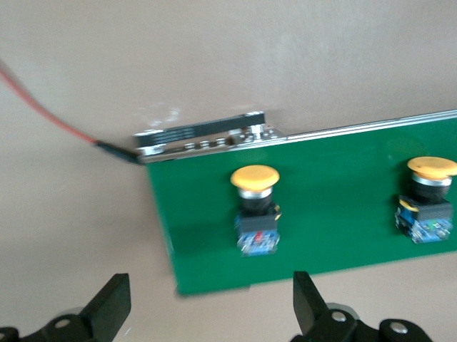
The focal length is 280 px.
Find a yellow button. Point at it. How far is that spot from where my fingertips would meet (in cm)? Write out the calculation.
Where the fingertips would meet: at (213, 278), depth ≈ 16.4 cm
Yellow button: at (255, 178), depth ≈ 24.3 cm
Ahead = object depth - fingertip depth = 24.3 - 16.4 = 7.9 cm
Right of the fingertips ≈ 3.2 cm
Down from the fingertips ≈ -5.9 cm
Straight-line distance = sqrt(ahead^2 + right^2 + down^2) = sqrt(7.9^2 + 3.2^2 + (-5.9)^2) = 10.4 cm
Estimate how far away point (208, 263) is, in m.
0.282
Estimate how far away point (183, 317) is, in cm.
38.7
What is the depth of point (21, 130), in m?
0.299
